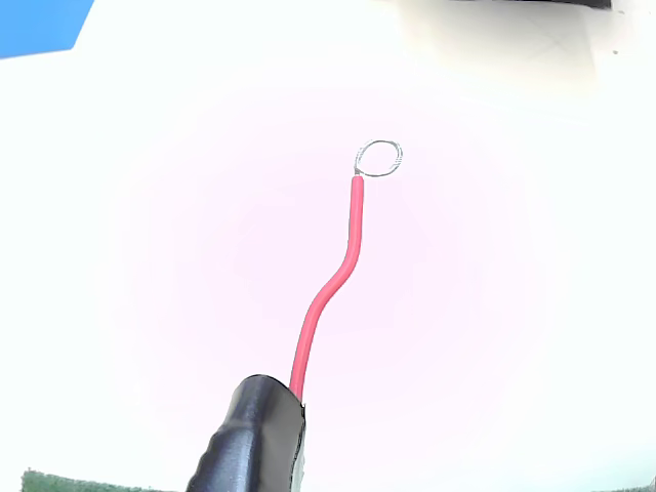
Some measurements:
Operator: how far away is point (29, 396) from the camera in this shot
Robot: Approx. 24.4 centimetres
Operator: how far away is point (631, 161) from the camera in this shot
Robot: Approx. 26.8 centimetres
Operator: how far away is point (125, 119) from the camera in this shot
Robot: Approx. 29.6 centimetres
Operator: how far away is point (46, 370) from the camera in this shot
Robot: Approx. 24.8 centimetres
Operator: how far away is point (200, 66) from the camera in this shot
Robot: Approx. 30.5 centimetres
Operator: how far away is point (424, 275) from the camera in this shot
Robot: Approx. 25.3 centimetres
